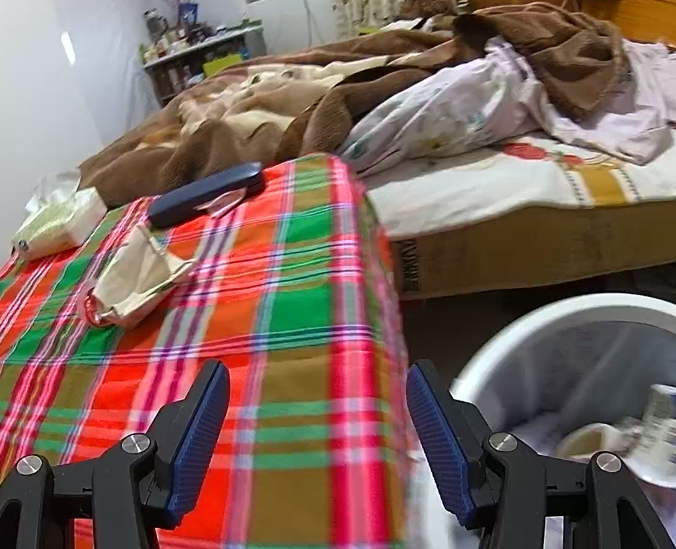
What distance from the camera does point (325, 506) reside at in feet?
0.52

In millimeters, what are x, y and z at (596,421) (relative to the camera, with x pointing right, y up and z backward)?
(207, -115, -236)

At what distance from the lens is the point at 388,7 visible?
79.99 inches

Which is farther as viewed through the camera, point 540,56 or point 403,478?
point 540,56

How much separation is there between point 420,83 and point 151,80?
212.7 centimetres

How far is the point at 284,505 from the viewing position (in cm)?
16.1

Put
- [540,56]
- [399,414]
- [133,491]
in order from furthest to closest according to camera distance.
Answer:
[540,56]
[399,414]
[133,491]

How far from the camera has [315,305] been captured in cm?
26.4

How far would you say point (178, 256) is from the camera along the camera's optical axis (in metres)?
0.35

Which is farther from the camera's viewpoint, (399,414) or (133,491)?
(399,414)

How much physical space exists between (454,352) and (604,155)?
0.49 meters

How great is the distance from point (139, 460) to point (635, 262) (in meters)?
0.77

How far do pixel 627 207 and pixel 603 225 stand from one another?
0.06m

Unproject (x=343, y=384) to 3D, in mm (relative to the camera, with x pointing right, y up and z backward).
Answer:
(4, -62, -211)

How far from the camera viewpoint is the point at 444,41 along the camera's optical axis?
3.788 ft

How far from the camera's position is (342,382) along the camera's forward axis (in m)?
0.21

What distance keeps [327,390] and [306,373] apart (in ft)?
0.06

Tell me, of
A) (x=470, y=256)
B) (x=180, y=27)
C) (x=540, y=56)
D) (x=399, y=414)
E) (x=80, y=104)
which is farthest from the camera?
(x=180, y=27)

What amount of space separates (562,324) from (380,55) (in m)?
1.34

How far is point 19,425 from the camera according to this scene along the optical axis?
0.21 metres

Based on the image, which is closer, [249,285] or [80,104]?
[249,285]

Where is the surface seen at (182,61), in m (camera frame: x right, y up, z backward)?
(-0.984, 1.386, -2.040)

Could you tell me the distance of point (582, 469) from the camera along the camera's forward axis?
0.224 ft
